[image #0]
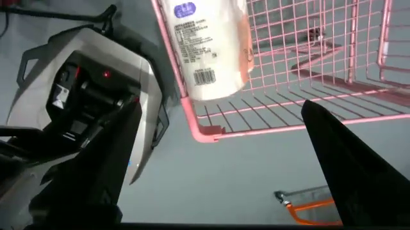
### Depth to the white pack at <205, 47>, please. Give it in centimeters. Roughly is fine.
24 cm

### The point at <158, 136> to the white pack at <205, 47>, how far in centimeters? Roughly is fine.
76 cm

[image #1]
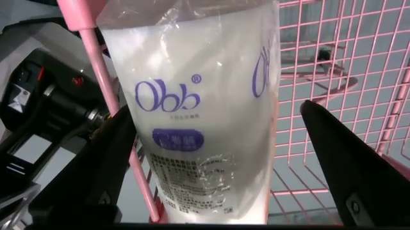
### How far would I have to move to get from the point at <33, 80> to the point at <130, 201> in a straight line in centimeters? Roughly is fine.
80 cm

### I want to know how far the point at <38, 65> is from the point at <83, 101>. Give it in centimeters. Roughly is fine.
16 cm

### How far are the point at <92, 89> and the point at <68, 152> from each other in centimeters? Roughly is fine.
47 cm

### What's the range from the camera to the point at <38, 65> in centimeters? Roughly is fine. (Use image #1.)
63 cm

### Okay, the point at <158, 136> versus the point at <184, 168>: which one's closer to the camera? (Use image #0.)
the point at <158, 136>

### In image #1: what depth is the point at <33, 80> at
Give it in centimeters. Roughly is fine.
66 cm

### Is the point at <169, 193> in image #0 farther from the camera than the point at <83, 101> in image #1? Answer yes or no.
yes

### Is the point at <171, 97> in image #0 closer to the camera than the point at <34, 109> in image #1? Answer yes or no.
no

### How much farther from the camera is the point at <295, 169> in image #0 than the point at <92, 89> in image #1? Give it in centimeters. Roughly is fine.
66 cm

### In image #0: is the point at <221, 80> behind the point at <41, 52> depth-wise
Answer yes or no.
no

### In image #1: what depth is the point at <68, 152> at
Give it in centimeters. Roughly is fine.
94 cm

